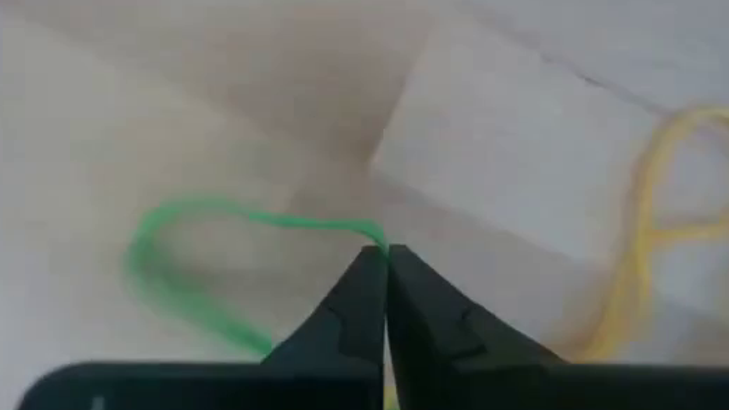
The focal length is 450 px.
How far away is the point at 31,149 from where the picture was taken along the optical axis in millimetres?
109

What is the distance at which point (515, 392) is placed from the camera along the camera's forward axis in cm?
4.5

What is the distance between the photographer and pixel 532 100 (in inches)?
4.82

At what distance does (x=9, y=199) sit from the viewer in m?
0.112

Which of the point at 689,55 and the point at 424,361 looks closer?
the point at 424,361

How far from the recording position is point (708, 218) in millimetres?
142

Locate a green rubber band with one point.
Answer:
(192, 253)

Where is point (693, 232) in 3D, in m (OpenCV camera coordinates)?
(0.099, 0.008, 0.142)

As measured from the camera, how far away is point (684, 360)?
0.158 metres

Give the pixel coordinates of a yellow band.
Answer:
(675, 218)

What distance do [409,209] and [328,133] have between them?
0.031m

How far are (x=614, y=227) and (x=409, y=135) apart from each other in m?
0.069

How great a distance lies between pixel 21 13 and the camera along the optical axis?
99mm

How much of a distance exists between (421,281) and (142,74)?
83 millimetres

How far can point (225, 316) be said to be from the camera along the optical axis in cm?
13.1

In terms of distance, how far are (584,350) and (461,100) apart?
0.092 meters

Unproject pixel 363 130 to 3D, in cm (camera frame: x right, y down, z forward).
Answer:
(-0.1, -2.0, 11.9)

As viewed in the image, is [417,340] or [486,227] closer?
[417,340]

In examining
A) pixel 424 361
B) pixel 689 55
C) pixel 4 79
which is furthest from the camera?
pixel 689 55
